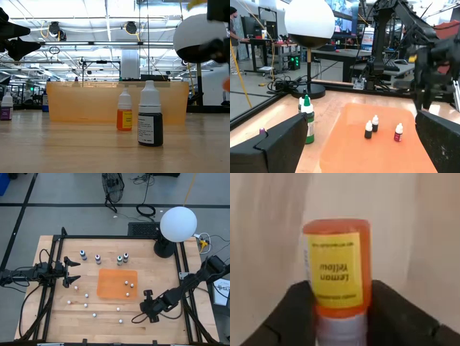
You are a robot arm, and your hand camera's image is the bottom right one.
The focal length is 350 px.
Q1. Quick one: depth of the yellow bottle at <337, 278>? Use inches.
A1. ~3.5 in

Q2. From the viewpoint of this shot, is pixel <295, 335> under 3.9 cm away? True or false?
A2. False

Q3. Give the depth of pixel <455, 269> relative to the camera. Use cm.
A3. ~15.4 cm

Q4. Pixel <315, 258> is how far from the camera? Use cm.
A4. ~8.9 cm

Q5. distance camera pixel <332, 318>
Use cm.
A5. ~9.3 cm

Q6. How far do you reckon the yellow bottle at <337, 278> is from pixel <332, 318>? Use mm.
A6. ~11 mm

